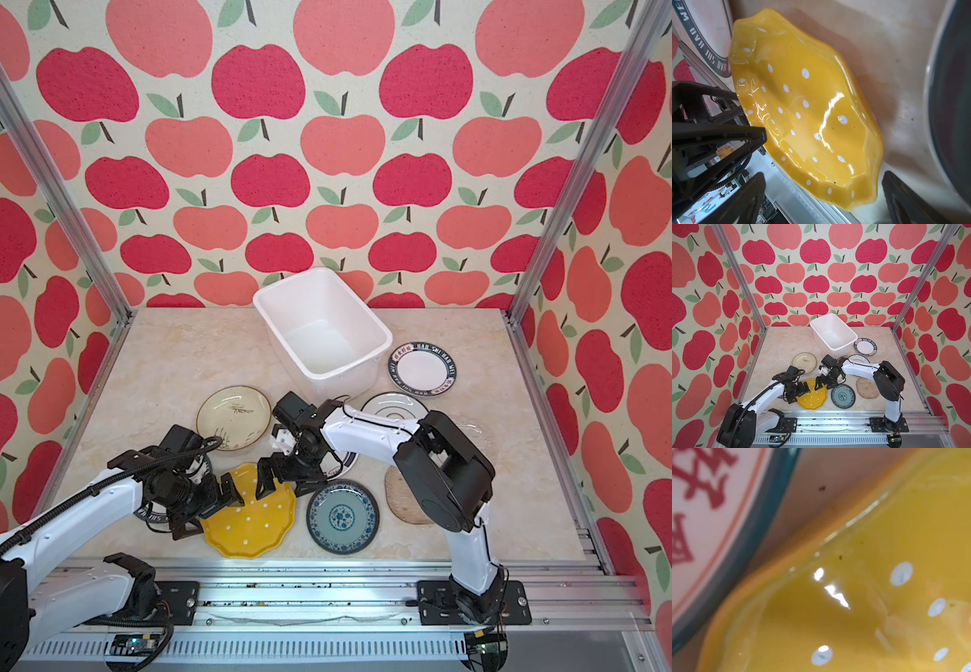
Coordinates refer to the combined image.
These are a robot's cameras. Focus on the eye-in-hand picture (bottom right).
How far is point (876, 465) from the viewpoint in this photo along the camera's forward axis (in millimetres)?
79

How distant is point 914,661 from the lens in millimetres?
112

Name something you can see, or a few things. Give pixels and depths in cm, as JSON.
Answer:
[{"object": "plate", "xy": [923, 628], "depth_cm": 10.5}]

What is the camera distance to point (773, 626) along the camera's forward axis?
0.261ft

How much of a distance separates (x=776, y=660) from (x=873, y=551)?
0.044 metres

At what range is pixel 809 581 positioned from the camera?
78 millimetres

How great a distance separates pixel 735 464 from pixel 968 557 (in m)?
0.082

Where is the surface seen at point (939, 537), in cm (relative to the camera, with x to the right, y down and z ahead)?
(3.7, -0.6, 8.7)

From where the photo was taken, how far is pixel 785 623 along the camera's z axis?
0.265 ft

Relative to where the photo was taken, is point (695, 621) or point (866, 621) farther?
point (866, 621)

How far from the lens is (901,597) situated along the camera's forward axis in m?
0.093

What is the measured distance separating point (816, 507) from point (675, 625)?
4.5 centimetres

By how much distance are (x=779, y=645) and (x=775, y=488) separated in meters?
0.048

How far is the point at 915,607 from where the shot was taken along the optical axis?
98mm

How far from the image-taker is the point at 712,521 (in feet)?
0.177

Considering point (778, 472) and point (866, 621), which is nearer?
point (778, 472)

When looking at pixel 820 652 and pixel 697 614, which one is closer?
pixel 697 614

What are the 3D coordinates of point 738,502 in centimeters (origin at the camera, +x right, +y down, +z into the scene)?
(-1.6, -1.0, 5.3)
